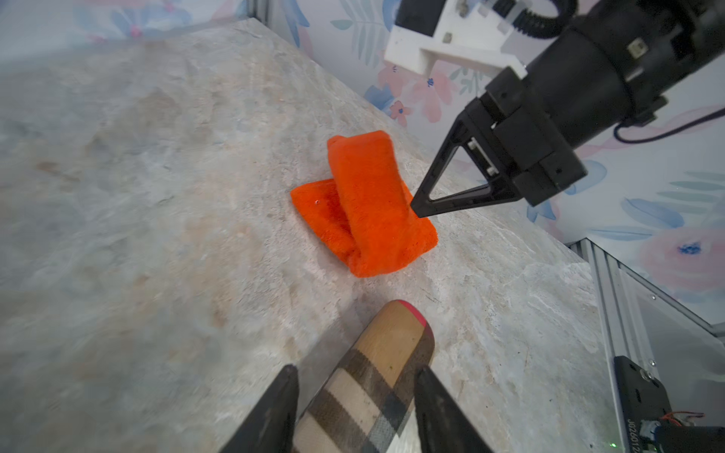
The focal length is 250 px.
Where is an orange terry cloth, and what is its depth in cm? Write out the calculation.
Position in the image: (373, 211)
Edges: (312, 230), (405, 184)
Apparent size = sqrt((405 - 312)^2 + (230 - 184)^2) = 104 px
Actual size: about 10.2 cm
Depth = focal length * actual size / apparent size = 250 * 10.2 / 104 = 24.5 cm
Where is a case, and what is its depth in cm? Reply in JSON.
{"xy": [377, 384], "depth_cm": 17.9}
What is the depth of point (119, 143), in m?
0.239
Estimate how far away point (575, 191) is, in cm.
44.0
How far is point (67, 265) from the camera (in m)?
0.179
